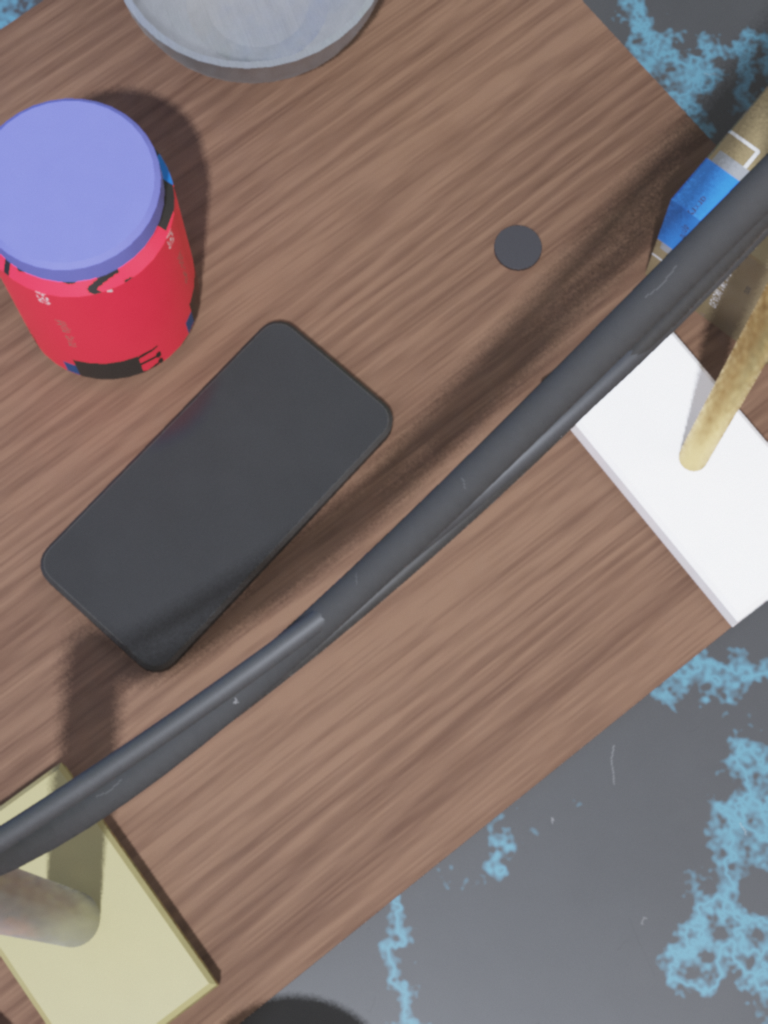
**Question:** what length is the phone
[cm]
**Answer:** 14.5 cm

**Question:** Would you mind estimating how wide the phone is (cm)?
**Answer:** 7.1 cm

**Question:** Please work out how wide the coin is. [cm]
**Answer:** 2.0 cm

